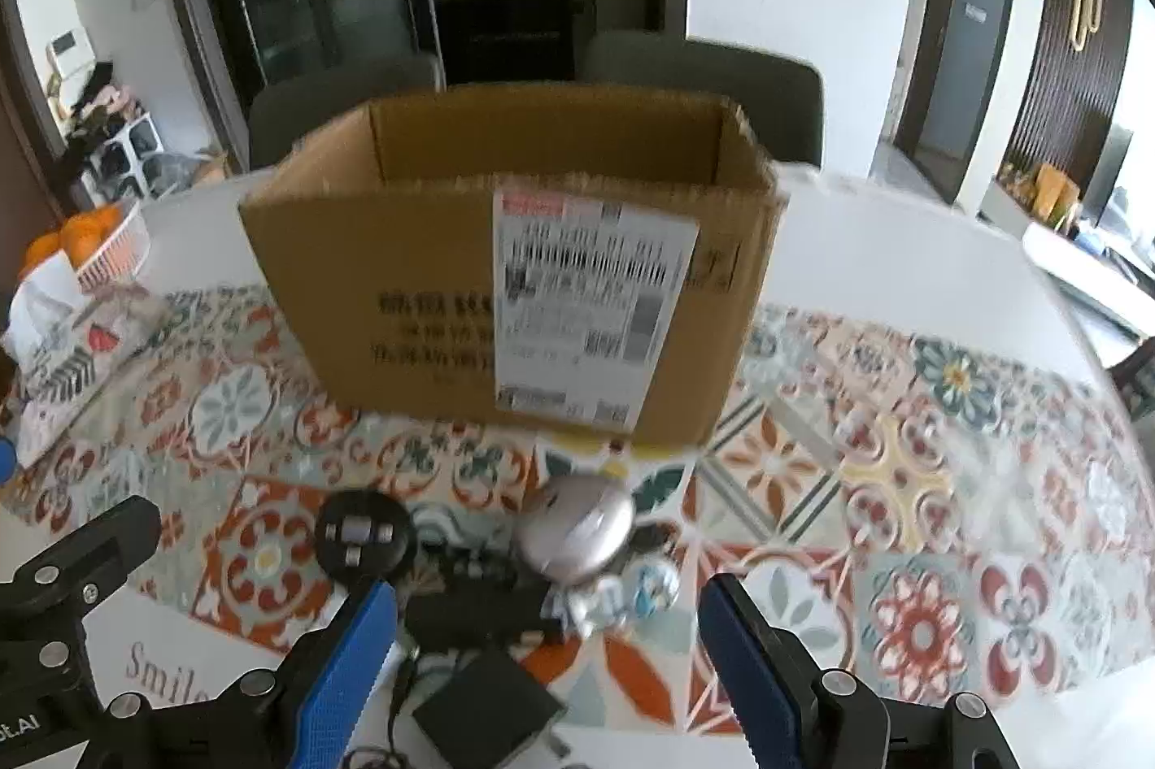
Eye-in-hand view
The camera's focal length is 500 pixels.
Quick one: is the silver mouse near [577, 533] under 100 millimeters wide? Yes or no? Yes.
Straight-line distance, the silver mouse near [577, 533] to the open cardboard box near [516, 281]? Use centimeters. 11.3 centimeters.
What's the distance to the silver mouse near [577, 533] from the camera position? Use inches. 8.8 inches.
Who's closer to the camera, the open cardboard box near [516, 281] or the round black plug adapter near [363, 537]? The open cardboard box.
